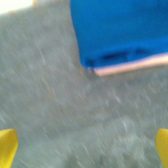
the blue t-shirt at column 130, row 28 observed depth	21.8 cm
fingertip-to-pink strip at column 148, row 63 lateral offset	10.7 cm to the right
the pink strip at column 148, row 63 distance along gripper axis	16.0 cm
